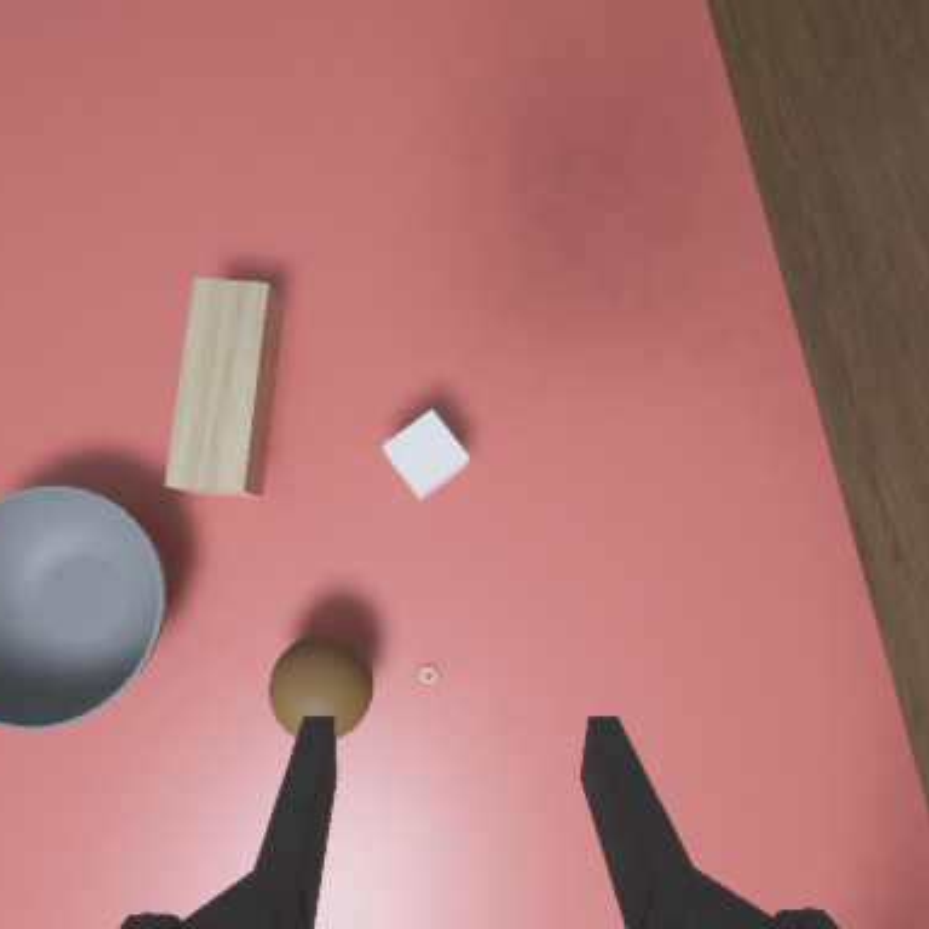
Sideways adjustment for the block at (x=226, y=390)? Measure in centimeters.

Roughly 13.8cm to the left for the block at (x=226, y=390).

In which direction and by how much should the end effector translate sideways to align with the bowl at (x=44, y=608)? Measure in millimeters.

272mm to the left to line up with the bowl at (x=44, y=608).

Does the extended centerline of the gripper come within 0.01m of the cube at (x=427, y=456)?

no

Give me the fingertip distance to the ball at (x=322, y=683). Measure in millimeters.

247mm away.

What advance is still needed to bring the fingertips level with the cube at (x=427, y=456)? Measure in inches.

The cube at (x=427, y=456) is 10.9in ahead.

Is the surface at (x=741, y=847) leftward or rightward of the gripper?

I'm going with right.

